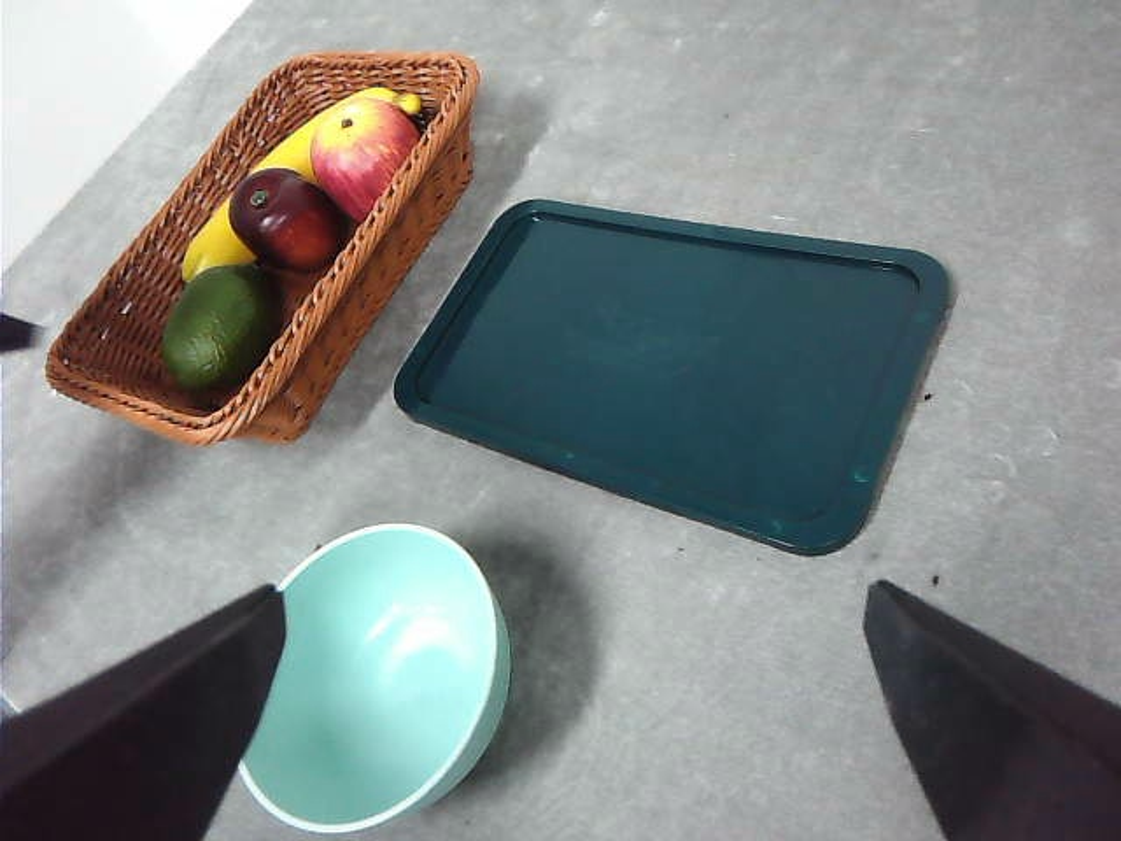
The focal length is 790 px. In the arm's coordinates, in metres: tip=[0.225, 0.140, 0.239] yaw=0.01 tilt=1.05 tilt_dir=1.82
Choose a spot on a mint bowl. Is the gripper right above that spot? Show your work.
Mint bowl: pixel (377, 673)
Where the gripper would land: (798, 830)
Gap right in the picture ≈ -0.178 m
Gap up in the picture ≈ 0.072 m
Picture right, in the arm's axes = (cos(yaw), sin(yaw)) = (cos(0.01), sin(0.01)) = (1.000, 0.010)
Picture up, in the arm's axes = (-sin(yaw), cos(yaw)) = (-0.010, 1.000)
Move = gap right × picture right + gap up × picture up = -0.178 × (1.000, 0.010) + 0.072 × (-0.010, 1.000) = (-0.179, 0.070) m
Goal = tip + move = (0.225, 0.140) + (-0.179, 0.070) = (0.046, 0.210) m
Length of the move = √((-0.179)² + 0.070²) = 0.192 m
Lined up (within 0.02 m)? 0.192 ≥ 0.02, so no
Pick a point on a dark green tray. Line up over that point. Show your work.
Dark green tray: pixel (682, 360)
Where the gripper would land: (798, 830)
Gap right in the picture ≈ -0.021 m
Gap up in the picture ≈ 0.212 m
Picture right, in the arm's axes = (cos(yaw), sin(yaw)) = (cos(0.01), sin(0.01)) = (1.000, 0.010)
Picture up, in the arm's axes = (-sin(yaw), cos(yaw)) = (-0.010, 1.000)
Move = gap right × picture right + gap up × picture up = -0.021 × (1.000, 0.010) + 0.212 × (-0.010, 1.000) = (-0.023, 0.212) m
Goal = tip + move = (0.225, 0.140) + (-0.023, 0.212) = (0.202, 0.352) m
Length of the move = √((-0.023)² + 0.212²) = 0.213 m
Lined up to begin with (within 0.02 m)? 0.213 ≥ 0.02, so no
